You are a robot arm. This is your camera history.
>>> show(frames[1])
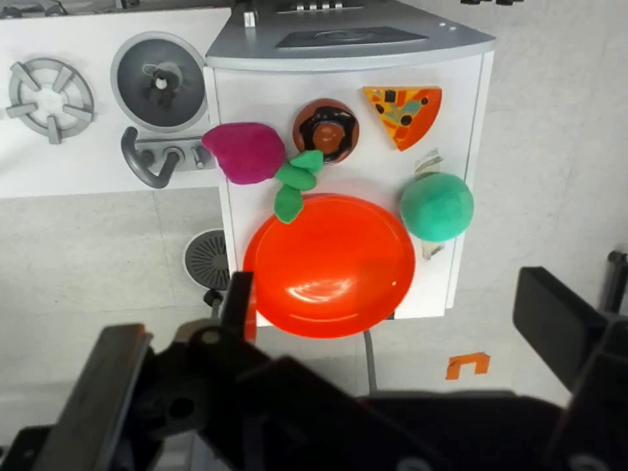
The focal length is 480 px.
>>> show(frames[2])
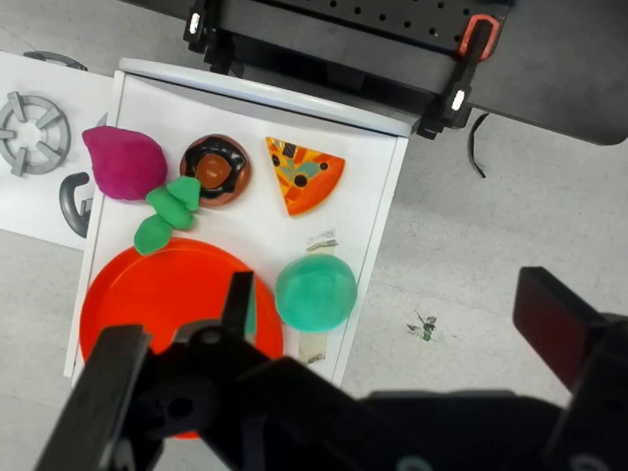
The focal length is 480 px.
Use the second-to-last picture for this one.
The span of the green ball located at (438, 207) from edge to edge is 6.8 cm.
